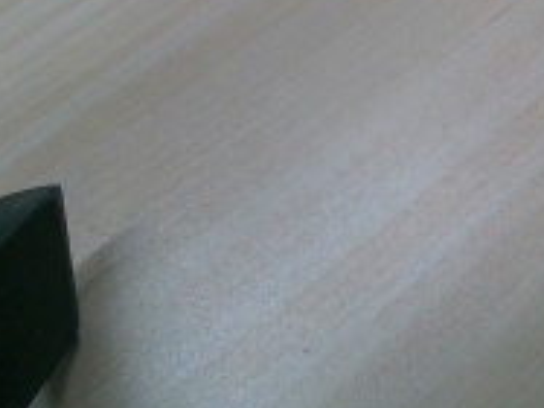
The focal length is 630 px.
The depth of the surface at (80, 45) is 12.6 centimeters.
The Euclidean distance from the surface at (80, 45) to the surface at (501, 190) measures 8.5 centimeters.
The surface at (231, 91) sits 11.9 centimeters from the camera.
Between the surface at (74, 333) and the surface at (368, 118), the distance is 6.2 centimeters.
